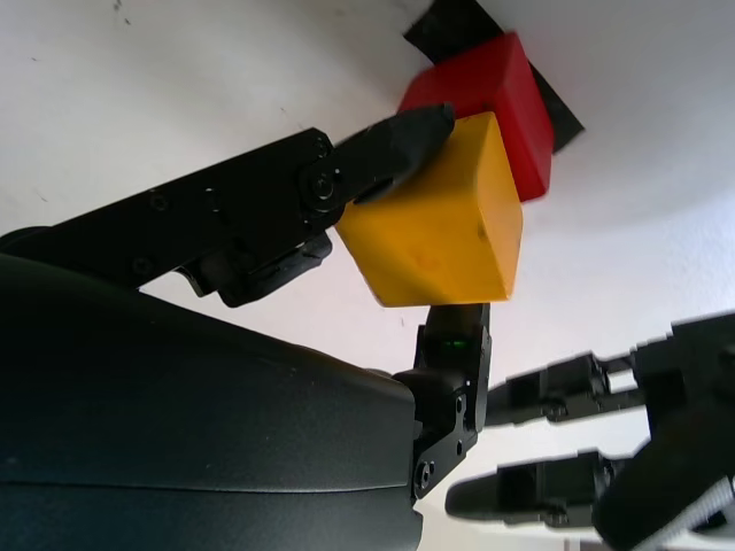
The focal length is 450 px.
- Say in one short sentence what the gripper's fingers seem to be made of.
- They seem to be made of black plastic or coated metal, with small screws or pins at the joints.
- nearer the camera? the yellow block at (431, 218) or the spot at (227, 364)
- the spot at (227, 364)
- Could you check which is nearer to the camera, the spot at (639, 359) or the spot at (432, 199)?
- the spot at (432, 199)
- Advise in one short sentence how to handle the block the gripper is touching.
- Hold it securely between opposite sides and lift it straight up so it doesn't knock the red block next to it.
- What distance separates the spot at (637, 199) from the camera?
- about 8.6 inches
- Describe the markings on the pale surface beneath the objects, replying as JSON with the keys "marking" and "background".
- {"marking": "a few small dark specks and scuffs", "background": "plain whitish"}
- Estimate how far from the lens the spot at (343, 254) is.
- about 12.6 inches
